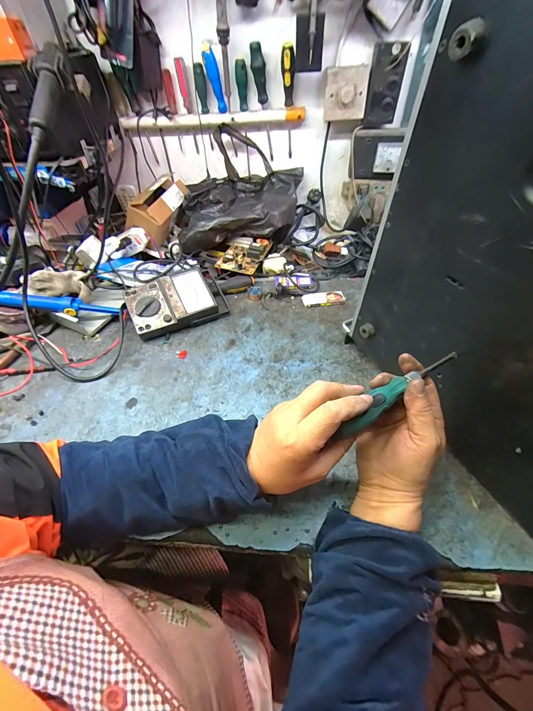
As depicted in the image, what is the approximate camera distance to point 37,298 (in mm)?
599

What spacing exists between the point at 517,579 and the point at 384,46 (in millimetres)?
980

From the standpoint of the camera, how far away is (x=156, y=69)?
2.056 ft

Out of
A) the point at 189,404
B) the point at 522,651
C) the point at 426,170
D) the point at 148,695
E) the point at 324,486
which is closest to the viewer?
the point at 148,695

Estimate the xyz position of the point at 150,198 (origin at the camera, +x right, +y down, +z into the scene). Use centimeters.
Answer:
(-27.3, -37.0, 71.0)

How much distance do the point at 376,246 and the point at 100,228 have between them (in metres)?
0.631

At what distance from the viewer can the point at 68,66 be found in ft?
1.466

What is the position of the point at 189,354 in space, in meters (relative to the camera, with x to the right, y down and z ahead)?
(-0.150, -0.001, 0.584)

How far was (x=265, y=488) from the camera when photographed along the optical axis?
303 millimetres

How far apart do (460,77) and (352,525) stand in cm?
42.1

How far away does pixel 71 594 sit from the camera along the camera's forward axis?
0.775 feet

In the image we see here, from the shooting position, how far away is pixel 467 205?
28.9cm

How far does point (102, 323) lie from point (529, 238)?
0.697 meters

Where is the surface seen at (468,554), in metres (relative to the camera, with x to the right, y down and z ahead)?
(0.227, 0.224, 0.339)

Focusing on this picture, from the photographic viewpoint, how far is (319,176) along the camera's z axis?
31.65 inches

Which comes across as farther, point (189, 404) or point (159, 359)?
point (159, 359)

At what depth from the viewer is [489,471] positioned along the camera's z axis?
1.238 ft

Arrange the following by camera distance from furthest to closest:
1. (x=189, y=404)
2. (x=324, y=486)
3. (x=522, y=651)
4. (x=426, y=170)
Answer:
(x=522, y=651) → (x=189, y=404) → (x=324, y=486) → (x=426, y=170)

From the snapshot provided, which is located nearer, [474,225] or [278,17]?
[474,225]

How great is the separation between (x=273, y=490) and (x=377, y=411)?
0.429ft

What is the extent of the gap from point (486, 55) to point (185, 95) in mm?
675

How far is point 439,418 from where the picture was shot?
33.3 centimetres

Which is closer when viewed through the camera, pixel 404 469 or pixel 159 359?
pixel 404 469
